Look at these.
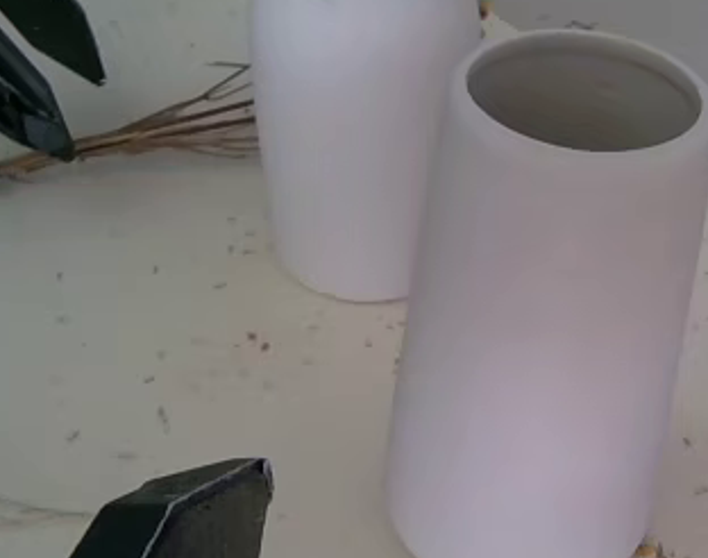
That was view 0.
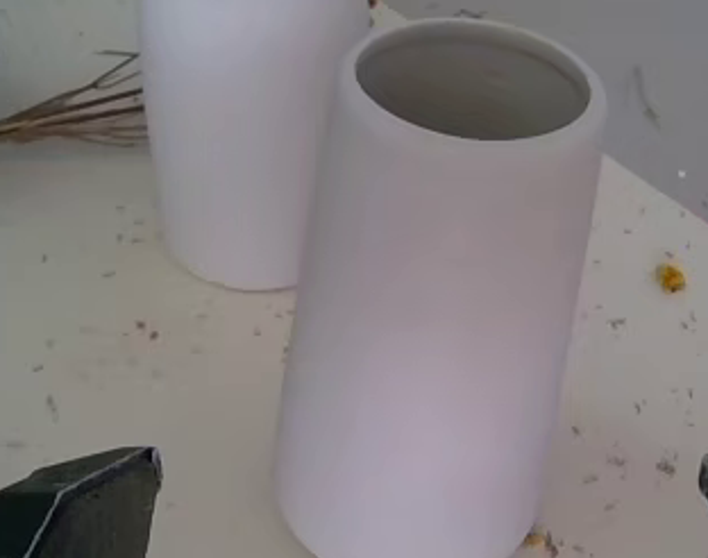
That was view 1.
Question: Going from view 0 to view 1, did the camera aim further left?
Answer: no

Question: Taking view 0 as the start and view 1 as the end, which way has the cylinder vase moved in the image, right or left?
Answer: left

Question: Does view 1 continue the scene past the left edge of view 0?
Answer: no

